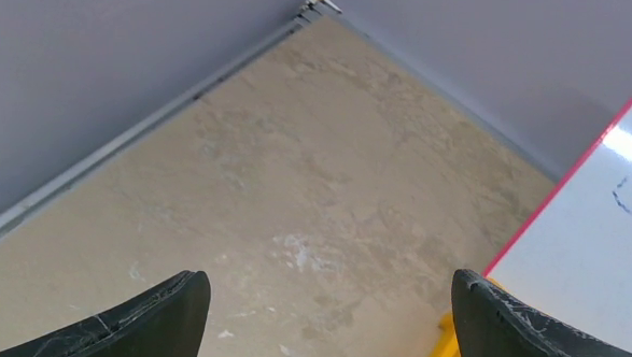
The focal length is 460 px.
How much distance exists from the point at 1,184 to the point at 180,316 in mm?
429

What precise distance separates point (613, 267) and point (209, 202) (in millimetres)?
441

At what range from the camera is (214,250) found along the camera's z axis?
19.22 inches

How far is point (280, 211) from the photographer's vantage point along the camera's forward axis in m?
0.530

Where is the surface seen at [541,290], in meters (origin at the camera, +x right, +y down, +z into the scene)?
(0.248, 0.124, 0.485)

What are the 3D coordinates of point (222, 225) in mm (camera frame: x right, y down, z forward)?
(-100, 51, 506)

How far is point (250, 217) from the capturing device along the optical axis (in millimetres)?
517

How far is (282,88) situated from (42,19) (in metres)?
0.291

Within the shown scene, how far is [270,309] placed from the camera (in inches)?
18.38

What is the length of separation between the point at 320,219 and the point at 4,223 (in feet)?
1.023

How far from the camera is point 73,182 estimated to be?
1.656 feet

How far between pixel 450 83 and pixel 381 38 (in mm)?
129

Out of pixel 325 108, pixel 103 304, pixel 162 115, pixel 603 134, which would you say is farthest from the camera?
pixel 325 108

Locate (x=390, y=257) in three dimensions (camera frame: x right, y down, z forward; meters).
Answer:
(0.087, 0.092, 0.529)

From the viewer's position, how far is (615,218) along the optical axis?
46.1 centimetres

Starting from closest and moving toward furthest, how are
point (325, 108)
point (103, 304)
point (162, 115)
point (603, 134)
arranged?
point (103, 304) < point (603, 134) < point (162, 115) < point (325, 108)

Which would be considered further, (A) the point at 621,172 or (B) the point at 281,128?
(B) the point at 281,128

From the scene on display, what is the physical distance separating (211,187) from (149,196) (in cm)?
6.5

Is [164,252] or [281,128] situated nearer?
[164,252]

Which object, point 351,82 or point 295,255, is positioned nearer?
point 295,255

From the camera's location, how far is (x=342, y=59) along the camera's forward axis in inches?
27.15

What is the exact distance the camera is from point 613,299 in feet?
1.519

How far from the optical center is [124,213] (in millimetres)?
488
